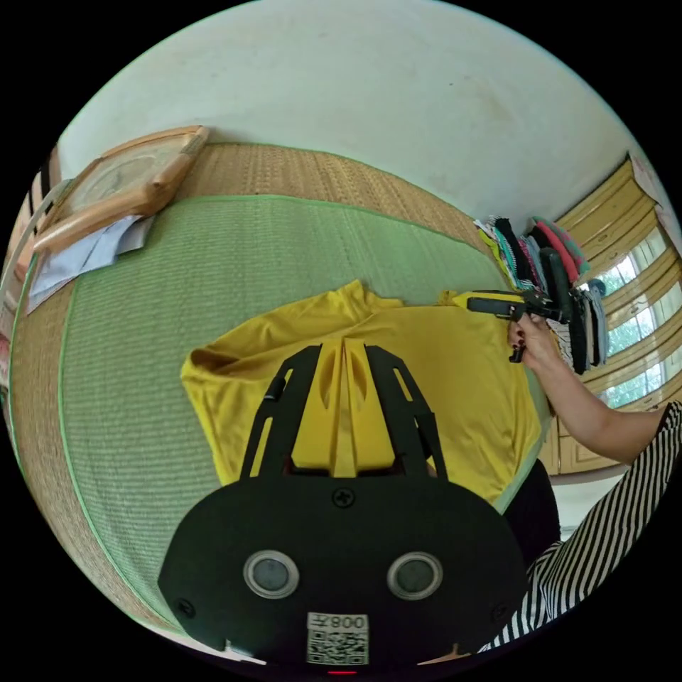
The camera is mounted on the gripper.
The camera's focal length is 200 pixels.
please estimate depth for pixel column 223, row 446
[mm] 131
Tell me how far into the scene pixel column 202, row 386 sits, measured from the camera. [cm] 13.9
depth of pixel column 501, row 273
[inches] 21.1
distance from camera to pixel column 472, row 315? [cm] 32.6
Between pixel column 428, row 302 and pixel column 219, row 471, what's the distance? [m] 0.335
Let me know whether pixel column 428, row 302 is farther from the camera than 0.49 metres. no
